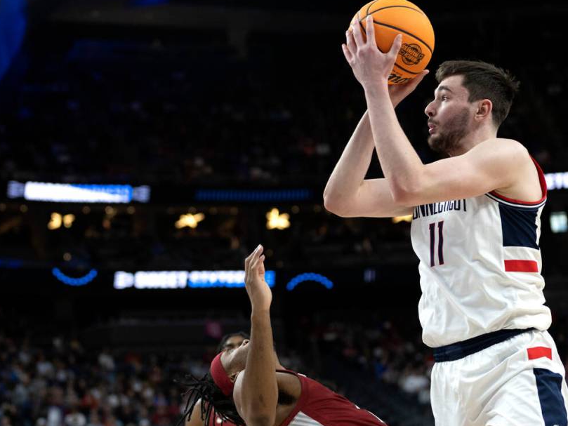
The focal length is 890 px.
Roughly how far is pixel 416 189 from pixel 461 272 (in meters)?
0.44

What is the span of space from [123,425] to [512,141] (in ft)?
56.1

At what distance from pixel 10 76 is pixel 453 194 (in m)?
26.9

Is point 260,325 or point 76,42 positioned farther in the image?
point 76,42

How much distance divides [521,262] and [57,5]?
24.0m

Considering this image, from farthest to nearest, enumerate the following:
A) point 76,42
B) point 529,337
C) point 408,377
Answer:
point 76,42
point 408,377
point 529,337

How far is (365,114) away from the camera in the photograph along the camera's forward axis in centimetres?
395

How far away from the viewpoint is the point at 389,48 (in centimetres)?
360

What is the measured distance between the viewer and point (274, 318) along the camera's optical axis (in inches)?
1111

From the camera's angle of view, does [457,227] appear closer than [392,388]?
Yes

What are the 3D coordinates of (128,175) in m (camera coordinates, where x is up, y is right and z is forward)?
(1.11, -4.66, 26.77)

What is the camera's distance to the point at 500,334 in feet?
11.1

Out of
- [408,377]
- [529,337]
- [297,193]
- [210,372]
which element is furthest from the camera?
[297,193]

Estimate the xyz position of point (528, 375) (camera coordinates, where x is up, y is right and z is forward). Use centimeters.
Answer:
(-60, 91, 330)

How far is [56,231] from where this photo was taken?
2972cm

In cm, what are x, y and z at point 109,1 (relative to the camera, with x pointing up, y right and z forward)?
(618, -511, 2618)

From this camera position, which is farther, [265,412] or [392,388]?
[392,388]

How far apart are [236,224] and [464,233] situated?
27.3 meters

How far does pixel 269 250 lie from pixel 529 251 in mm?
25048

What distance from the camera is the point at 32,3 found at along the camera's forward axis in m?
24.7

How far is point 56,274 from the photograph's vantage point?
26882 millimetres

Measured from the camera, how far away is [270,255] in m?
28.2

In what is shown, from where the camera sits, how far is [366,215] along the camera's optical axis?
404 cm
